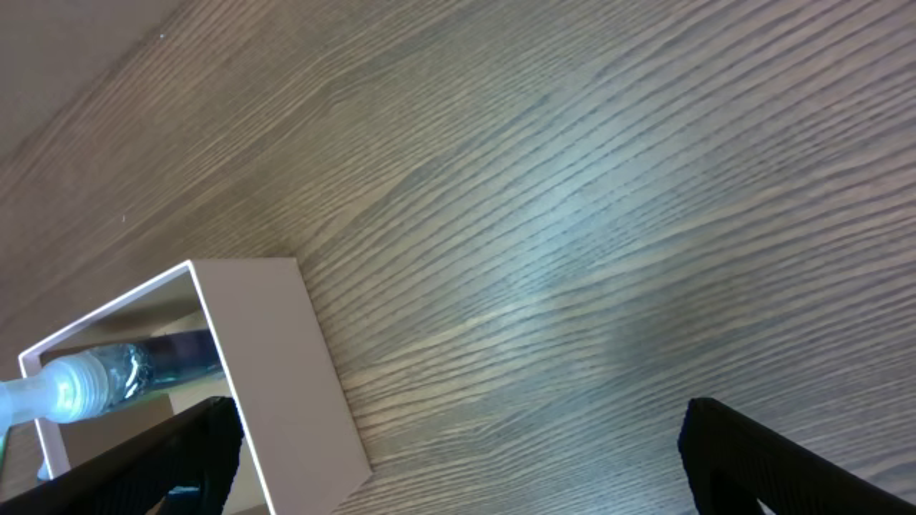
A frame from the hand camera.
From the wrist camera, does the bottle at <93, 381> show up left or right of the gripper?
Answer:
left
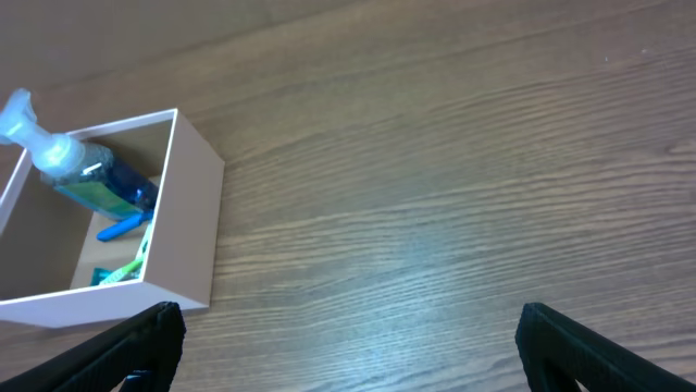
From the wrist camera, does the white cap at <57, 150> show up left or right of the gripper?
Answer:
left
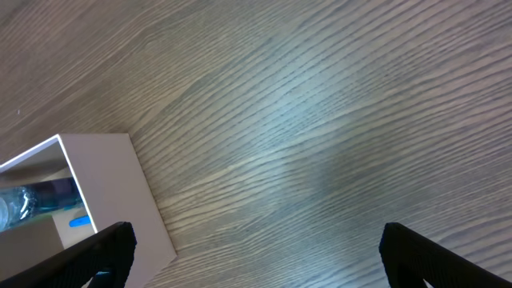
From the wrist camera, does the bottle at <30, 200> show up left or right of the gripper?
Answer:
left
